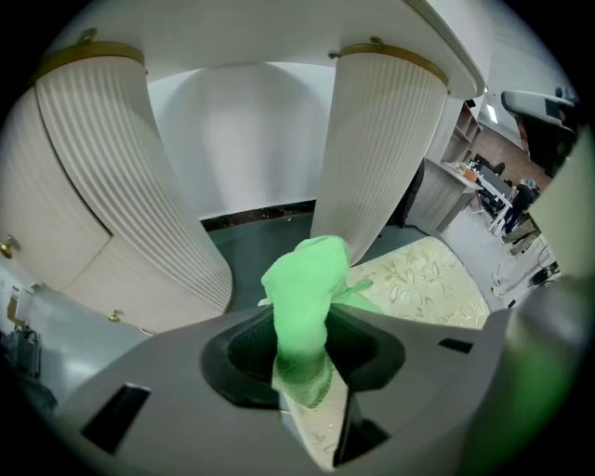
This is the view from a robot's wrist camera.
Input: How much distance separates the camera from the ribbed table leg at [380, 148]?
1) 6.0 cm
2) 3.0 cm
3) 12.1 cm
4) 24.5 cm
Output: 4)
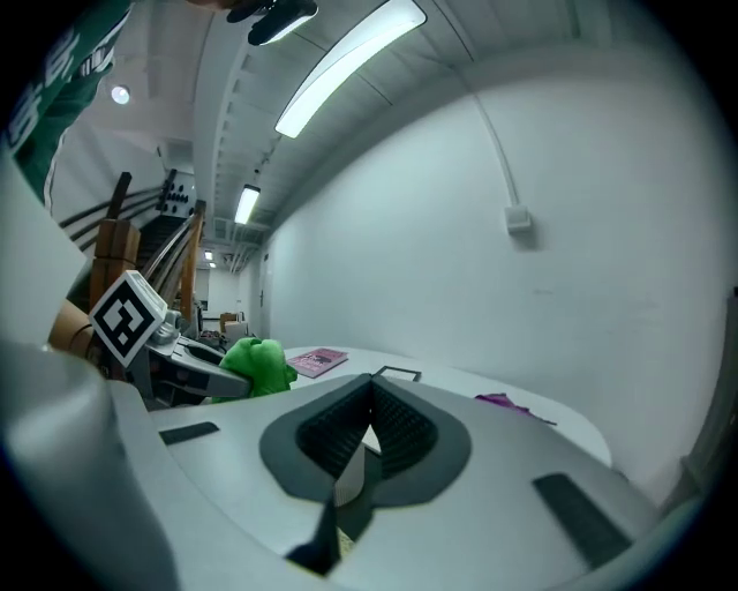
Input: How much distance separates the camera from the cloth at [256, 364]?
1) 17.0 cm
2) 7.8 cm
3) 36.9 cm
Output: 1)
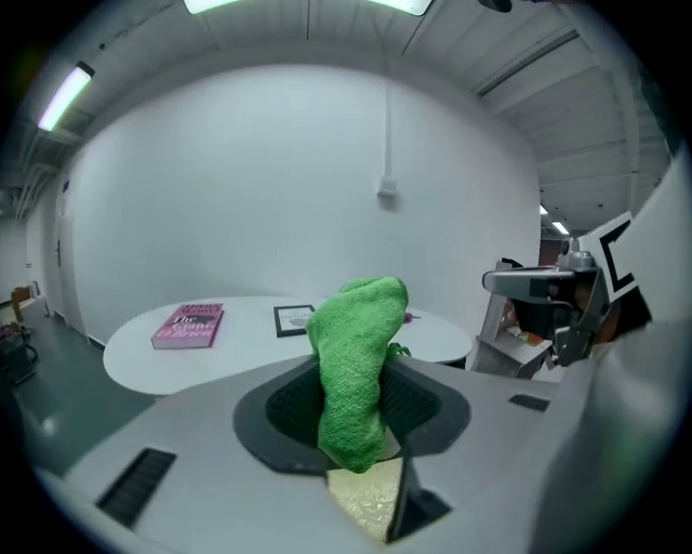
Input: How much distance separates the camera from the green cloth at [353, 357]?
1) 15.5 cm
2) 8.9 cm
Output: 2)
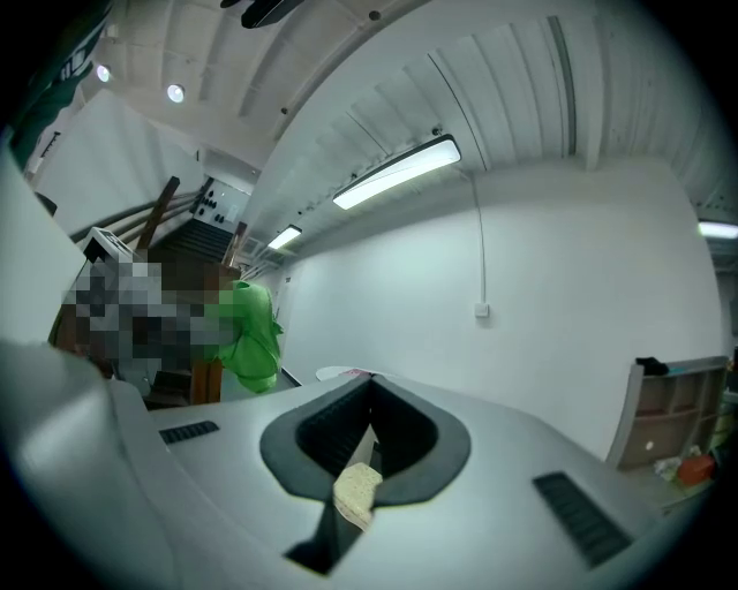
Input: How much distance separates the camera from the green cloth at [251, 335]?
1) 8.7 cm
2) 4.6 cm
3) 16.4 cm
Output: 3)
